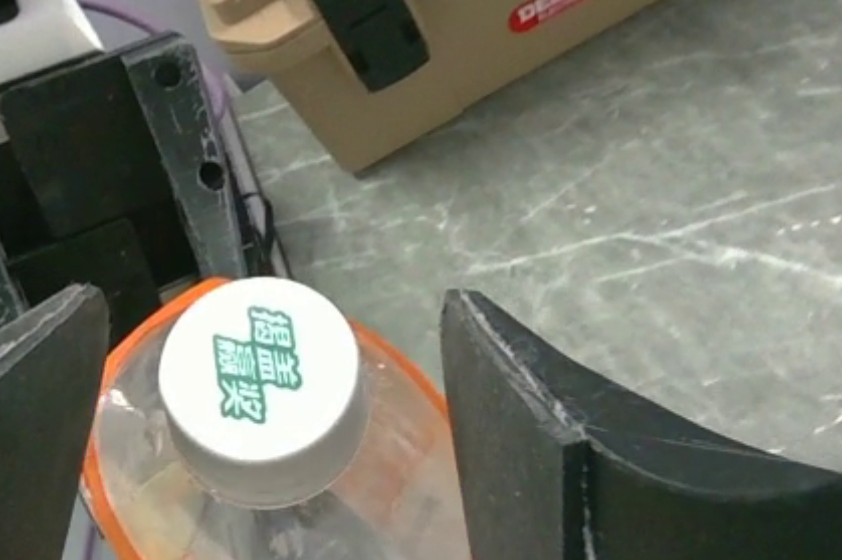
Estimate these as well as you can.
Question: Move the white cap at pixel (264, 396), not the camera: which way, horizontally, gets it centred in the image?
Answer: right

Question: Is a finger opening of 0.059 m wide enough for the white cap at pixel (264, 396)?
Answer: yes

